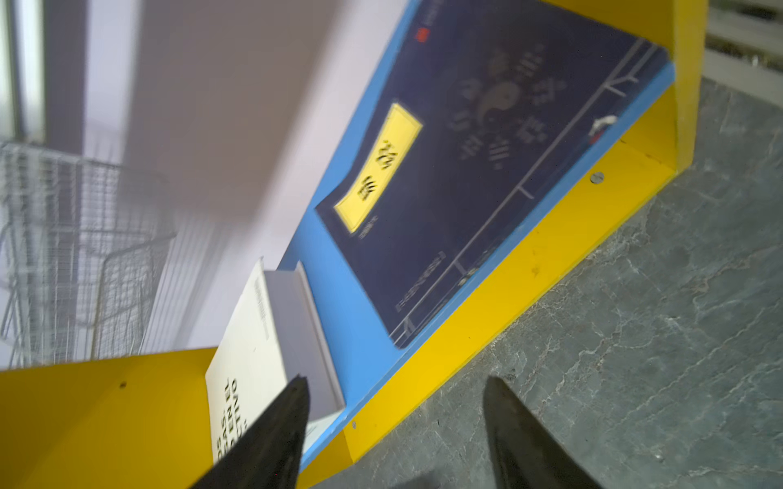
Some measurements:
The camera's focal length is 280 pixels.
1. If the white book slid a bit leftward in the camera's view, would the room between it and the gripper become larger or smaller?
Larger
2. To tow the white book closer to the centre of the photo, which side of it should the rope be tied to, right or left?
Right
